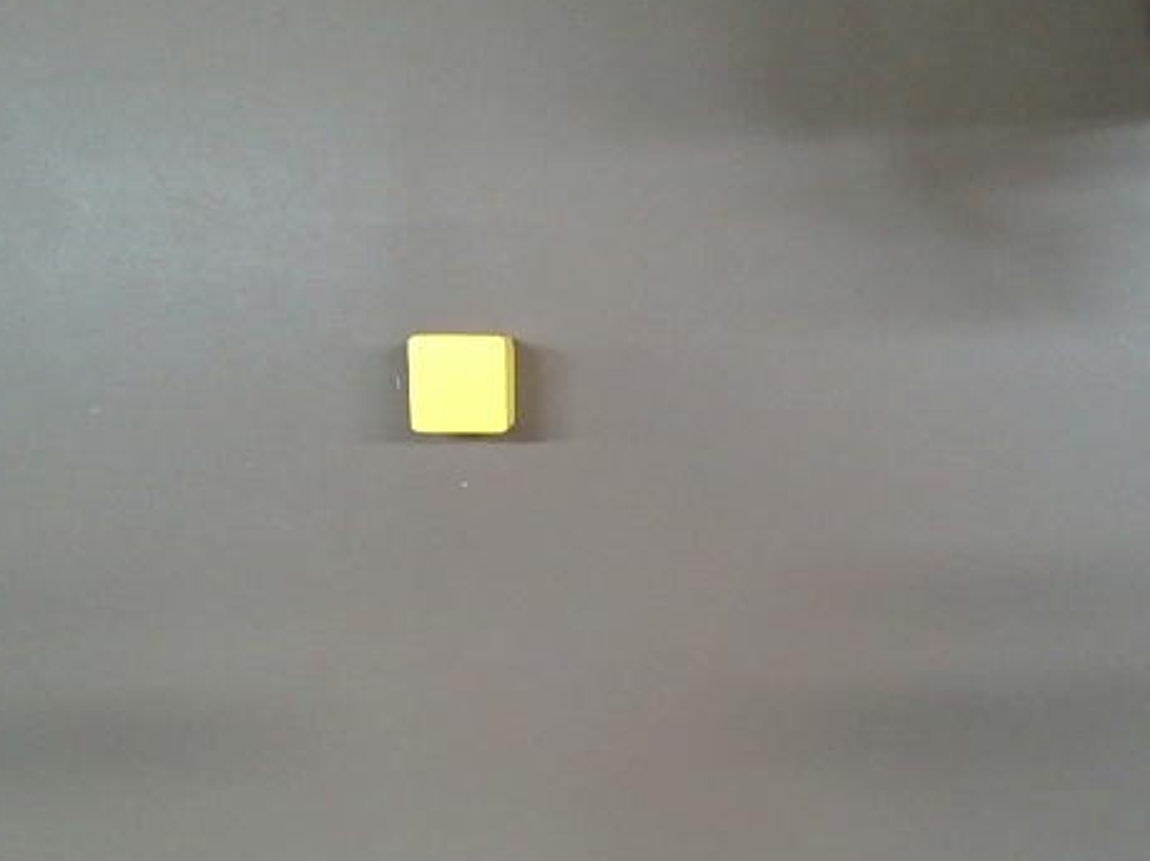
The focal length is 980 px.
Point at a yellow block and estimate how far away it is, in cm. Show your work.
Location: (460, 375)
Edge pixels: (410, 384), (513, 384)
Size in pixels = 513 - 410 = 103 px
Real size: about 5.3 cm
Distance from the camera = focal length * real size / size in pixels = 980 * 5.3 / 103 = 50.4 cm
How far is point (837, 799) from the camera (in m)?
0.60
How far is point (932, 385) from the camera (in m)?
0.55
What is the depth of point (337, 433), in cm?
55.0
